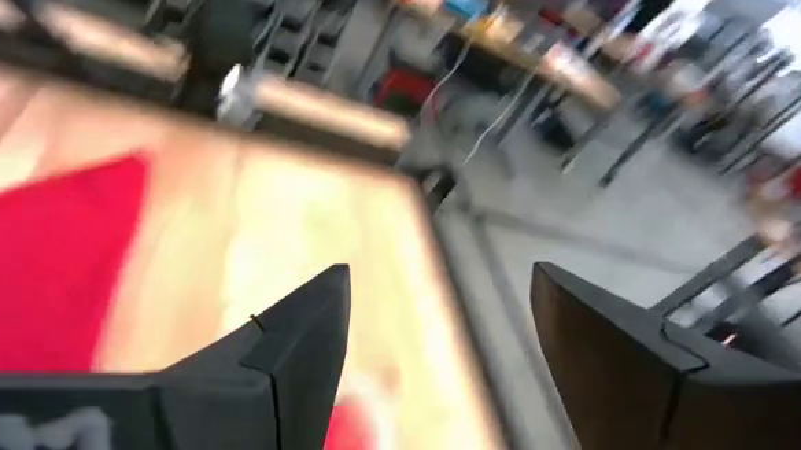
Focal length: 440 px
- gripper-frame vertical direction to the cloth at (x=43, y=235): Down.
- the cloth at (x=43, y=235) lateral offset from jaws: 34 cm left.
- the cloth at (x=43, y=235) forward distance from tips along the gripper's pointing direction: 27 cm.
